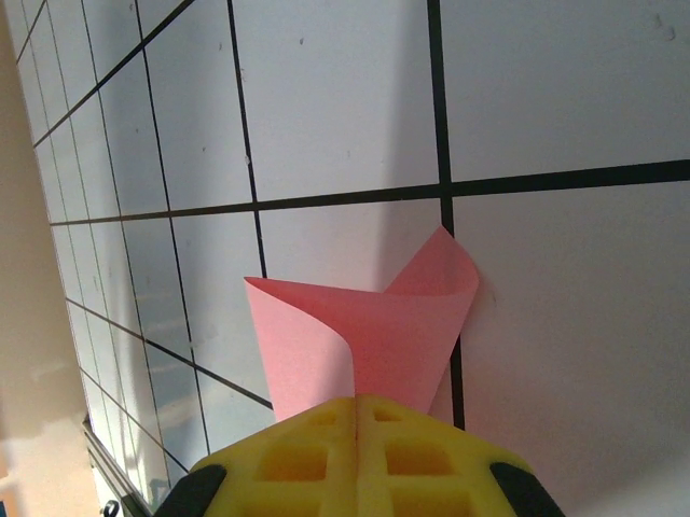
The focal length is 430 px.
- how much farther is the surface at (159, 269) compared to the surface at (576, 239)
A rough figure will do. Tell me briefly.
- 198 millimeters farther.
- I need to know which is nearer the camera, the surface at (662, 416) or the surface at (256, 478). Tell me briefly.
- Going with the surface at (256, 478).
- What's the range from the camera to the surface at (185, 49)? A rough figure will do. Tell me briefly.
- Maybe 212 millimeters.
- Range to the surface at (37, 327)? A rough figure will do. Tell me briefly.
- 601 millimeters.
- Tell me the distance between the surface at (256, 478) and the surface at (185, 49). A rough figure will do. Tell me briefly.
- Roughly 215 millimeters in a straight line.
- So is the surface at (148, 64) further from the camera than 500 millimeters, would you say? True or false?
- false
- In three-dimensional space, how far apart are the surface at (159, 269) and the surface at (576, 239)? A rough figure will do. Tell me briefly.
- ~269 millimeters
